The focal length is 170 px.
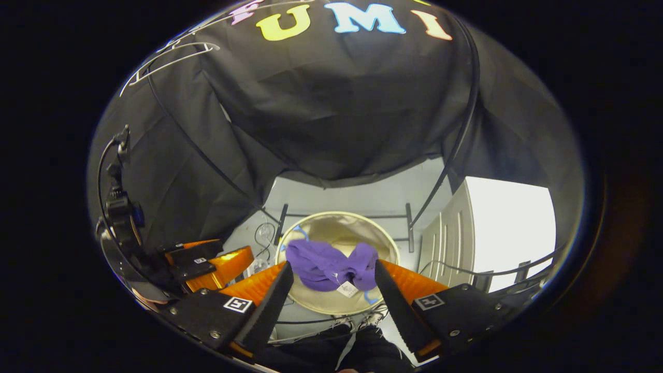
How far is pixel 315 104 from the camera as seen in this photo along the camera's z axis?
30.86 inches

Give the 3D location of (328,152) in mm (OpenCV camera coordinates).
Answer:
(-31, -287, 1061)

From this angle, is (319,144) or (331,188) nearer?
(319,144)

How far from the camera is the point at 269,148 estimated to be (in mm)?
1023

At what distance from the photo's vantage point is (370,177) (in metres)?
1.247

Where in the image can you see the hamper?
(336, 228)

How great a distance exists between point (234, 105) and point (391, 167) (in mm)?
1199

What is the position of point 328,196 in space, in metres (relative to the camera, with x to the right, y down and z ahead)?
(-0.038, 0.049, 1.301)

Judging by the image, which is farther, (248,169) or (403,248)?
(248,169)

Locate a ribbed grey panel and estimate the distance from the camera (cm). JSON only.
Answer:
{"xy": [448, 235], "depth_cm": 48.9}

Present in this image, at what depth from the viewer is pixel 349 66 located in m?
0.590

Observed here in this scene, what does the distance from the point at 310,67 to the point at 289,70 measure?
0.111 metres

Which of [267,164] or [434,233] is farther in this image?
[267,164]

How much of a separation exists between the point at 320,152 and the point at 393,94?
61.8 centimetres

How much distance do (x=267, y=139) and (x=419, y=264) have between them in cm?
127.0

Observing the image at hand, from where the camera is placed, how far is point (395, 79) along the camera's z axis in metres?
0.622

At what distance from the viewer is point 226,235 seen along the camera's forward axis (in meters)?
1.183

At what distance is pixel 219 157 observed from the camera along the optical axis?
92.4 centimetres

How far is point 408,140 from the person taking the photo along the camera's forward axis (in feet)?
3.239
